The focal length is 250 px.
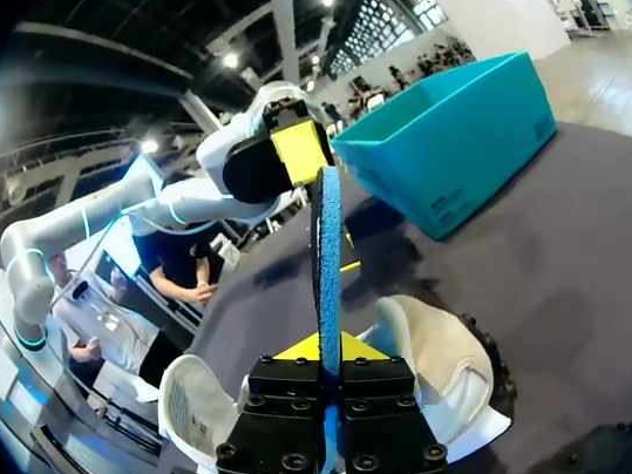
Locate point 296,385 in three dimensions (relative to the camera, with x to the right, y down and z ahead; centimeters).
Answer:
(-0.7, 4.9, 7.2)

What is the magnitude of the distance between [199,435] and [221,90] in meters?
7.694

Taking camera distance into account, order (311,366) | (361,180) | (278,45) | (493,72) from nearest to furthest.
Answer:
(311,366), (493,72), (361,180), (278,45)

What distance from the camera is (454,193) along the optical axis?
0.247m

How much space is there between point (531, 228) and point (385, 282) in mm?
185

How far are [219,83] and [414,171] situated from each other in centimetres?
750.5

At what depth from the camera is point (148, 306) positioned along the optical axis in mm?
2151

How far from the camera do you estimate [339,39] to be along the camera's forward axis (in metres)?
5.464

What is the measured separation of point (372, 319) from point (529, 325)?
0.166 meters

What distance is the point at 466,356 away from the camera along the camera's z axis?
78 mm

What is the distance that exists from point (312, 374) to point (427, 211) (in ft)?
0.760

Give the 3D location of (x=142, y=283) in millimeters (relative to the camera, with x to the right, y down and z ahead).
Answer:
(-1869, 477, 2137)

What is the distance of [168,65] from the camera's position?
3.910 meters

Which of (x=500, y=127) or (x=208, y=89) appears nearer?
(x=500, y=127)

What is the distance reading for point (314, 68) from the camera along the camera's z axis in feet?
19.697

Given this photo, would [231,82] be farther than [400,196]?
Yes

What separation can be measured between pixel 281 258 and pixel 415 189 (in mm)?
426

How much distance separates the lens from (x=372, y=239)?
384 millimetres

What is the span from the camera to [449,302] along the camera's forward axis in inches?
7.93

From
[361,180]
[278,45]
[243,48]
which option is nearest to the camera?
[361,180]

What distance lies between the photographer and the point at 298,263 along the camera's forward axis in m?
0.518

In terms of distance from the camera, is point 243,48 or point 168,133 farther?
point 168,133

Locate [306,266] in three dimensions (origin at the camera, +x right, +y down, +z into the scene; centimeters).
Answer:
(-1.8, 5.8, 47.5)
